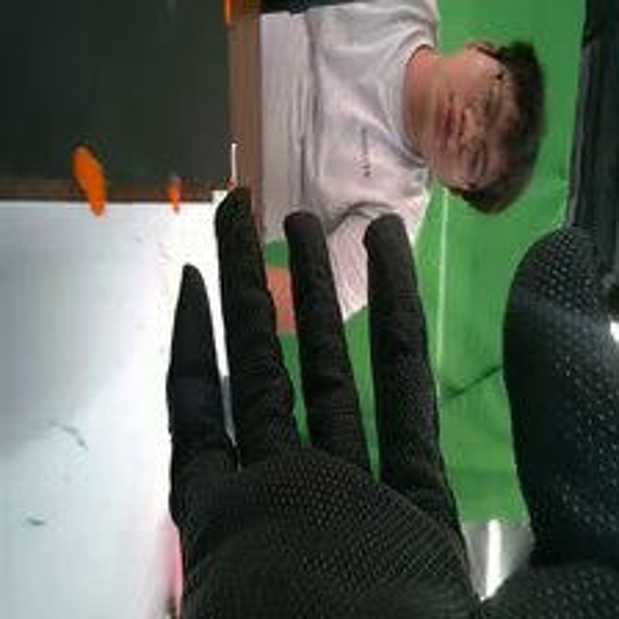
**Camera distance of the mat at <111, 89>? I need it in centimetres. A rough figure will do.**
It's about 19 cm away.

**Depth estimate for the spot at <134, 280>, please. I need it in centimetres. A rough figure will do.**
Roughly 21 cm.

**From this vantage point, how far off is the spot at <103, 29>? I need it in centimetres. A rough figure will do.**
Somewhere near 18 cm.

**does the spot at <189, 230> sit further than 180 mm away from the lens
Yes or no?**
Yes.

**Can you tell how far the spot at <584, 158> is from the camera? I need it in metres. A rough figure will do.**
3.10 m from the camera.

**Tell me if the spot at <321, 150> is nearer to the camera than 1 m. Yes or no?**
Yes.

